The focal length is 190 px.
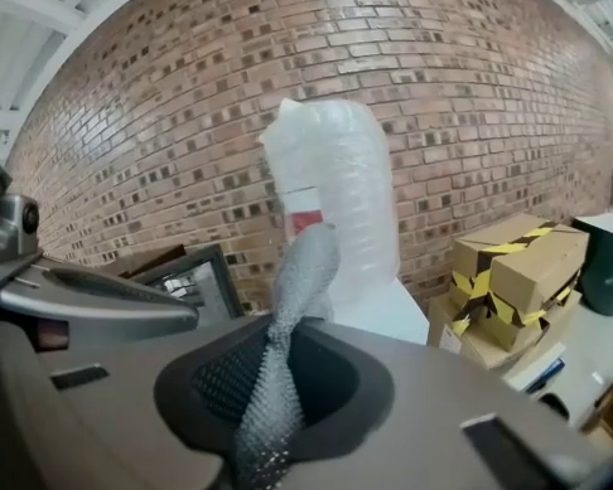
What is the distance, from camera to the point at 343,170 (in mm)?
318

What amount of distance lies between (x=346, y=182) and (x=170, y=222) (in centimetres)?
71.3

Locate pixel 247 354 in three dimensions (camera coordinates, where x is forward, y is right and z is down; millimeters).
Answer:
(81, -26, 52)

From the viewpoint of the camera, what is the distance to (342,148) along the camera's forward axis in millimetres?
302

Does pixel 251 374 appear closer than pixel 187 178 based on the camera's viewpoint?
Yes

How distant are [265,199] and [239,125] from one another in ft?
0.912

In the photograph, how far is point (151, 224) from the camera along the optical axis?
2.181 ft

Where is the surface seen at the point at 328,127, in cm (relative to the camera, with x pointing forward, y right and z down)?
(28.7, 4.2, -19.6)

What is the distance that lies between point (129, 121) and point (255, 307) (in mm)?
1001

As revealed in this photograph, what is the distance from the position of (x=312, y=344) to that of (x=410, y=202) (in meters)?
0.711

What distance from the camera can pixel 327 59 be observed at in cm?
46.6

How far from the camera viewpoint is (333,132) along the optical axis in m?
0.290

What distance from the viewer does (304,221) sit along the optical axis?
0.363 meters

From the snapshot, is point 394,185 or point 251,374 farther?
point 394,185

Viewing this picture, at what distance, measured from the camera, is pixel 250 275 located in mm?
750

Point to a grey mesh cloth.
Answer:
(303, 261)

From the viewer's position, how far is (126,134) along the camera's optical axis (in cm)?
51.3
